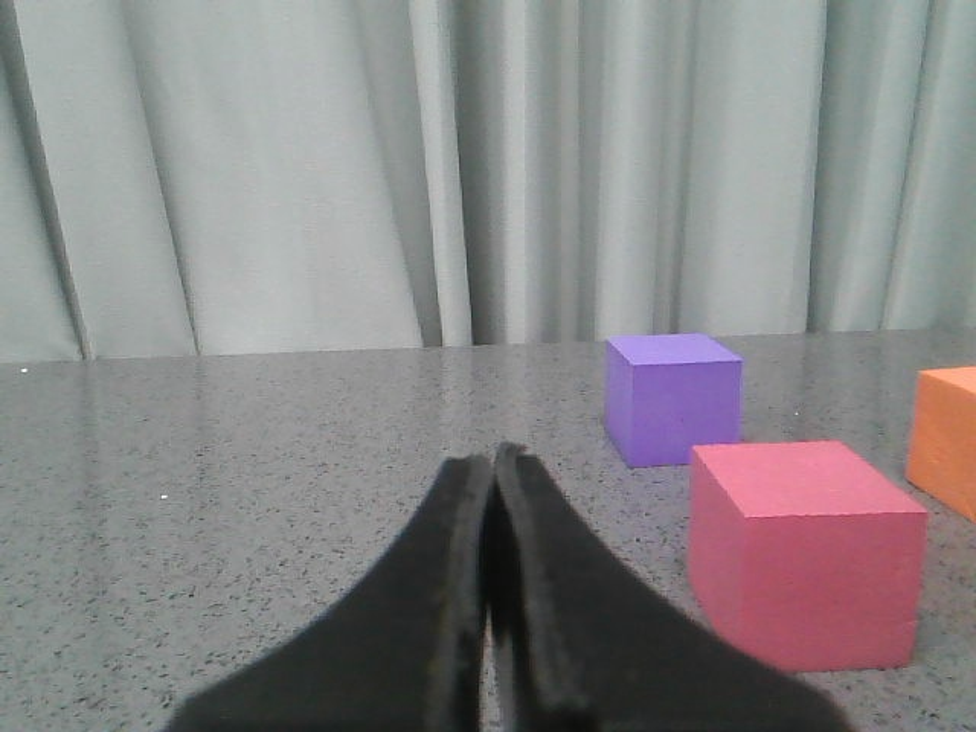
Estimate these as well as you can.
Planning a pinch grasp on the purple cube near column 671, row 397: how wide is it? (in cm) Around 7.8cm
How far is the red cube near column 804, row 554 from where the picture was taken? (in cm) Around 24.4cm
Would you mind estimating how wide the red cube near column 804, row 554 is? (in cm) Around 8.4cm
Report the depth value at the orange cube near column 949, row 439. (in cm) Around 36.2cm
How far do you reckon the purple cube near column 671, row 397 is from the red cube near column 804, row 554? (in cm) Around 16.6cm
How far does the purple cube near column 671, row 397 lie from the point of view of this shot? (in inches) Around 16.0in
